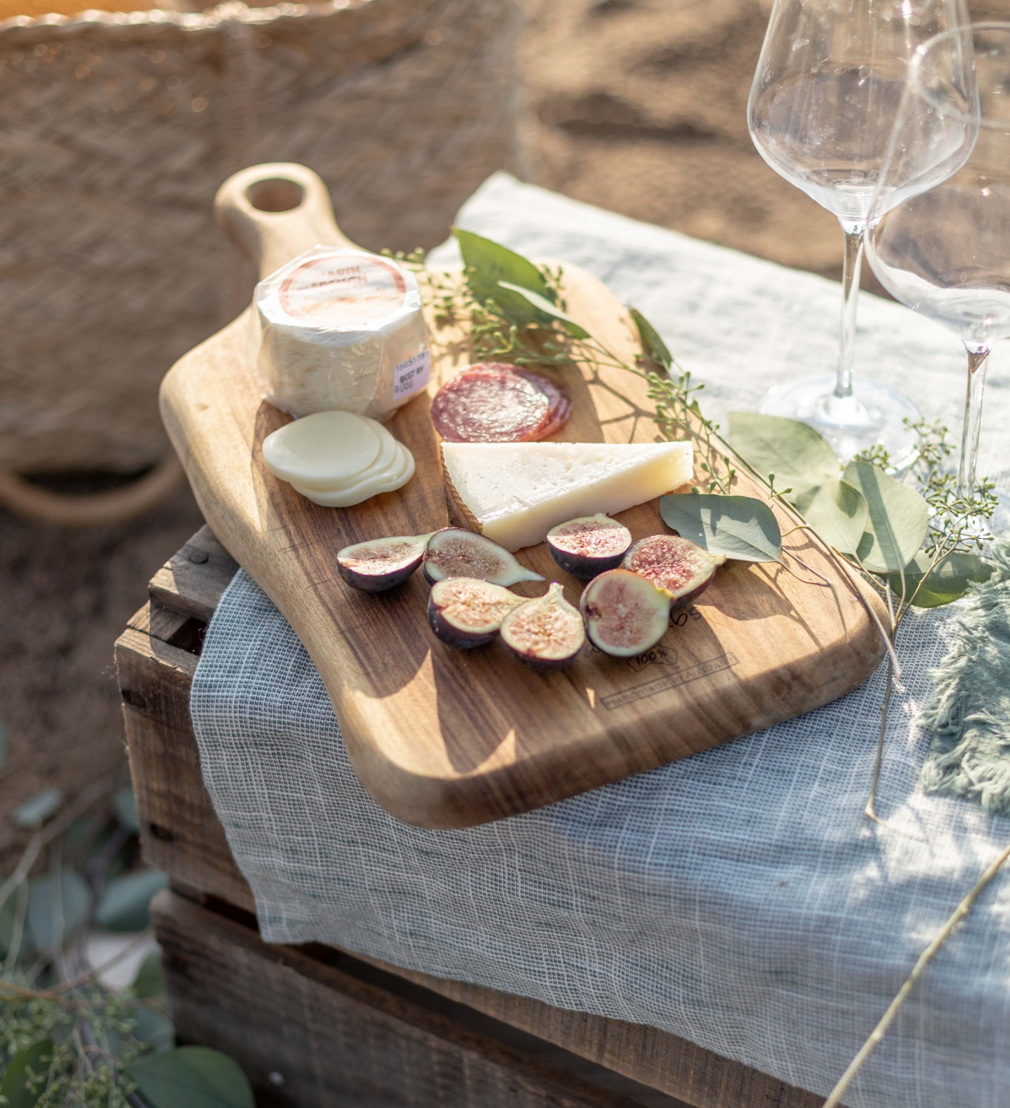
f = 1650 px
<question>Compute the depth of the halved fig at x=471, y=558 in camera coordinates. In cm, please. Roughly is fine. Answer in a sentence.</question>
<answer>I'd say 66 cm.</answer>
<question>What depth does the camera see the salami slice at x=500, y=405 at (cm)? Roughly is fine. Tell me briefly.</question>
<answer>Close to 74 cm.</answer>
<question>From the halved fig at x=471, y=558, how far is the plastic cheese wrapper at x=339, y=335 (cm)? Roughly is fine. Tell me briefly.</question>
<answer>Around 12 cm, point to point.</answer>
<question>Which would the camera see as farther away: the plastic cheese wrapper or the spot at pixel x=563, y=700? Answer in a sentence.</question>
<answer>The plastic cheese wrapper is the farther one.</answer>
